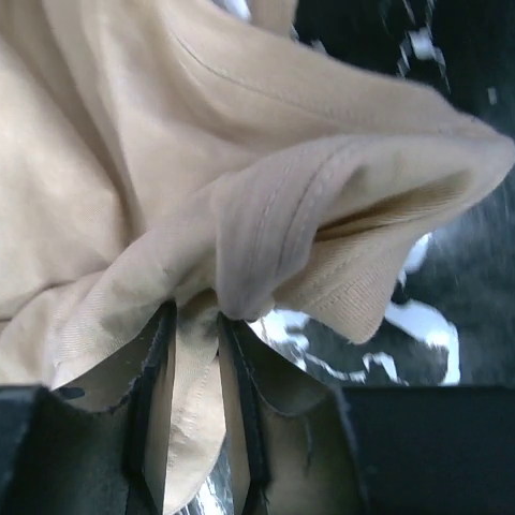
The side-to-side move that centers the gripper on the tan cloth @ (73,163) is 5 cm left.
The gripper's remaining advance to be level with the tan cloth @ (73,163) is 6 cm.
